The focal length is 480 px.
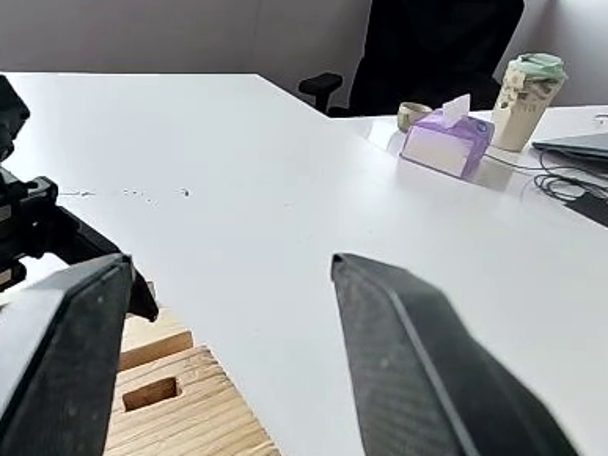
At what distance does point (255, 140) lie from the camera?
681mm

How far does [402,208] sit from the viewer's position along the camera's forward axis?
1.917ft

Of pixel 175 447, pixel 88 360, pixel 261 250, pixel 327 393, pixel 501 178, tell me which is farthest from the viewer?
pixel 501 178

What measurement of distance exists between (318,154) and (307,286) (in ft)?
0.98

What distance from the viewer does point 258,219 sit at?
0.50 meters

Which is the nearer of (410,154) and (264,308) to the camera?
(264,308)

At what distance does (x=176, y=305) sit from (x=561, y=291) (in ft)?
1.21

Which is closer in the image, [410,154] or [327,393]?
[327,393]

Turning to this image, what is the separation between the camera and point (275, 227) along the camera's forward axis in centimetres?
49.1

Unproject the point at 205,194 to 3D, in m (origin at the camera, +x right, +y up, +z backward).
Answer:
(-0.111, 0.038, -0.525)

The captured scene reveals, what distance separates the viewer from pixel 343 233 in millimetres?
508

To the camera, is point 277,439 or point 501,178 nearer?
point 277,439

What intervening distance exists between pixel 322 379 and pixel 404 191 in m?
0.35

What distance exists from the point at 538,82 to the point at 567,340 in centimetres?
48.4

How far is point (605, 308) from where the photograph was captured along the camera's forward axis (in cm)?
48.0

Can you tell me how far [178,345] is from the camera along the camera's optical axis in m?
0.31

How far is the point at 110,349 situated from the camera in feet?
0.29

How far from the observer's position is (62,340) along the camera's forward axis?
0.07 meters

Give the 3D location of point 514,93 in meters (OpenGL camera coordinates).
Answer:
(0.320, 0.206, -0.781)

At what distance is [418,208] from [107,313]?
536 millimetres

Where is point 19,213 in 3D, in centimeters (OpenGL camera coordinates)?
(-13.0, 0.7, -20.7)

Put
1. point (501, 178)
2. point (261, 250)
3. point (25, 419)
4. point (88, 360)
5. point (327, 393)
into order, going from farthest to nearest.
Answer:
1. point (501, 178)
2. point (261, 250)
3. point (327, 393)
4. point (88, 360)
5. point (25, 419)

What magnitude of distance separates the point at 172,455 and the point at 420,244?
0.35 m
